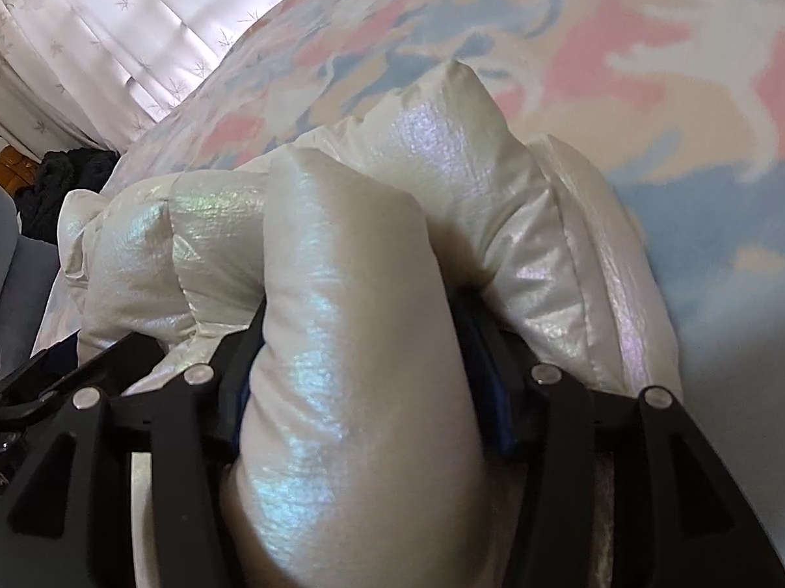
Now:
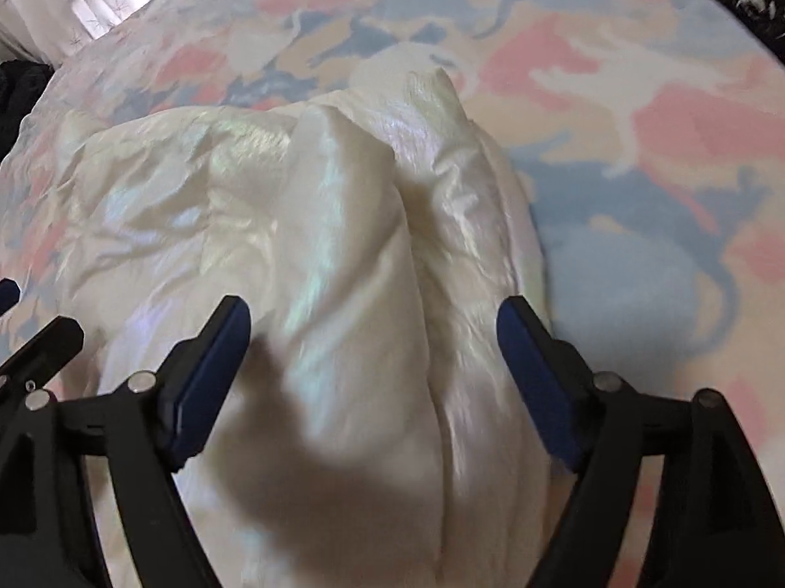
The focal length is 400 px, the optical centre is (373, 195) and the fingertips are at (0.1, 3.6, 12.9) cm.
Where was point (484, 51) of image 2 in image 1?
[542, 51]
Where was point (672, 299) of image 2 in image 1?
out of view
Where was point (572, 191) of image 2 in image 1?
[701, 219]
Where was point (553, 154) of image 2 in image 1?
[665, 168]
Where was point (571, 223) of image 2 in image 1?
[707, 270]
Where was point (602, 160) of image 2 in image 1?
[733, 160]
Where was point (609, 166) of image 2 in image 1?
[745, 166]
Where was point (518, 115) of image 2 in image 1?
[604, 123]
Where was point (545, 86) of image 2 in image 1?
[628, 71]
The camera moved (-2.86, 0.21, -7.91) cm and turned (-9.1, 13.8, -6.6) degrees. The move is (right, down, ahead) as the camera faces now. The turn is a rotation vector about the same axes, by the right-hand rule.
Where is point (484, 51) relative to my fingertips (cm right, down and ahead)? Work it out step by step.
Match in image 1: (542, 51)
Lens distortion: significant, but it mostly cancels in the depth
Without the rotation = (542, 51) rotated by (9.1, -13.8, 6.6) degrees = (463, 4)
Shift in y = 4 - 51 = -47 px
Pixels from centre = 4 - 195 = -191 px
Depth = (focal length × move down - pixels from centre × move ahead) / shift = (400 × 0.21 - (-191) × (-7.91)) / (-47) = (84 - 1510.81) / (-47) = -1426.81 / (-47) = 30.4 cm
Right of the camera ≈ 9.1 cm
Down from the camera ≈ -11.8 cm
Offset = (right, down, depth) - fingertips = (9.1, -11.8, 30.4) - (0.1, 3.6, 12.9) = (9.0, -15.4, 17.5) cm
If I closed now, would that point be between the fingertips? no
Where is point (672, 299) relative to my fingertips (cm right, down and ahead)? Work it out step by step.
Match in image 1: out of view, so can't triangulate
Depth ≈ 15.4 cm
Right of the camera ≈ 15.0 cm
Down from the camera ≈ 5.2 cm
Offset = (right, down, depth) - fingertips = (15.0, 5.2, 15.4) - (0.1, 3.6, 12.9) = (14.9, 1.6, 2.5) cm
If I closed now, would that point be between the fingertips? no
